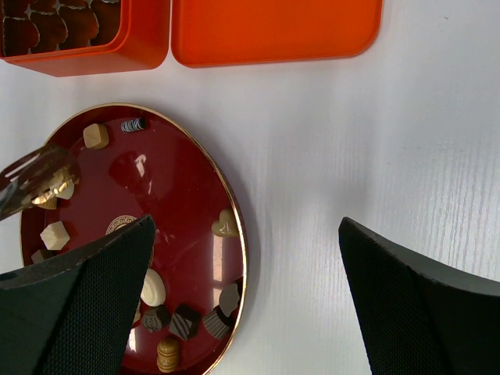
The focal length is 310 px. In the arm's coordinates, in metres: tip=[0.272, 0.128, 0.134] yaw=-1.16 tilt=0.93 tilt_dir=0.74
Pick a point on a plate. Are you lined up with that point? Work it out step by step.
Plate: pixel (155, 171)
Spot straight below the gripper: (305, 206)
Offset right in the image ≈ -0.155 m
Offset up in the image ≈ 0.032 m
Image right, in the arm's axes = (cos(yaw), sin(yaw)) = (cos(-1.16), sin(-1.16)) = (0.399, -0.917)
Image up, in the arm's axes = (-sin(yaw), cos(yaw)) = (0.917, 0.399)
Move = offset right · image right + offset up · image up = -0.155 · (0.399, -0.917) + 0.032 · (0.917, 0.399) = (-0.033, 0.155) m
Target = tip + move = (0.272, 0.128) + (-0.033, 0.155) = (0.239, 0.283) m
Length of the move = √((-0.033)² + 0.155²) = 0.158 m
Lined up (within 0.02 m)? 0.158 ≥ 0.02, so no
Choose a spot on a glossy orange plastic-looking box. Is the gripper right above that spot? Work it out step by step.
Glossy orange plastic-looking box: pixel (139, 46)
Spot straight below the gripper: (305, 206)
Offset right in the image ≈ -0.143 m
Offset up in the image ≈ 0.143 m
Image right, in the arm's axes = (cos(yaw), sin(yaw)) = (cos(-1.16), sin(-1.16)) = (0.399, -0.917)
Image up, in the arm's axes = (-sin(yaw), cos(yaw)) = (0.917, 0.399)
Move = offset right · image right + offset up · image up = -0.143 · (0.399, -0.917) + 0.143 · (0.917, 0.399) = (0.074, 0.188) m
Target = tip + move = (0.272, 0.128) + (0.074, 0.188) = (0.346, 0.316) m
Length of the move = √(0.074² + 0.188²) = 0.202 m
Lined up (within 0.02 m)? 0.202 ≥ 0.02, so no
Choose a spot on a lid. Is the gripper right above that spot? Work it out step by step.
Lid: pixel (221, 31)
Spot straight below the gripper: (305, 206)
Offset right in the image ≈ -0.076 m
Offset up in the image ≈ 0.159 m
Image right, in the arm's axes = (cos(yaw), sin(yaw)) = (cos(-1.16), sin(-1.16)) = (0.399, -0.917)
Image up, in the arm's axes = (-sin(yaw), cos(yaw)) = (0.917, 0.399)
Move = offset right · image right + offset up · image up = -0.076 · (0.399, -0.917) + 0.159 · (0.917, 0.399) = (0.115, 0.133) m
Target = tip + move = (0.272, 0.128) + (0.115, 0.133) = (0.387, 0.261) m
Length of the move = √(0.115² + 0.133²) = 0.176 m
Lined up (within 0.02 m)? 0.176 ≥ 0.02, so no
